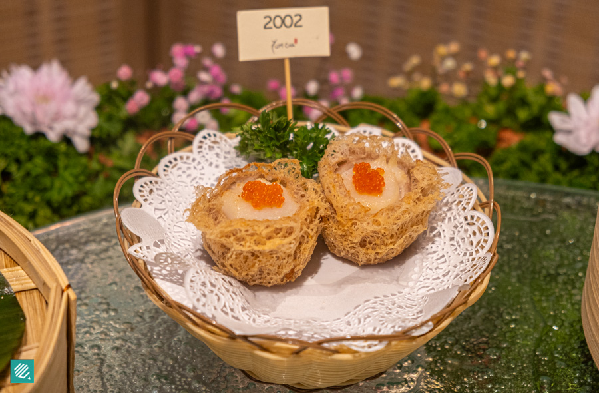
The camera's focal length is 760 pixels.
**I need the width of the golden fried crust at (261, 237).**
5.9 centimeters

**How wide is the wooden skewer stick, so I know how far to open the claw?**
0.3 centimeters

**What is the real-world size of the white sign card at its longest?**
4.7 centimeters

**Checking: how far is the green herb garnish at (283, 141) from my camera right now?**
39.5 centimeters

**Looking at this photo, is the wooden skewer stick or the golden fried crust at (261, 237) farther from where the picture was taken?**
the wooden skewer stick

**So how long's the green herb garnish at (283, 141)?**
4.8 centimeters

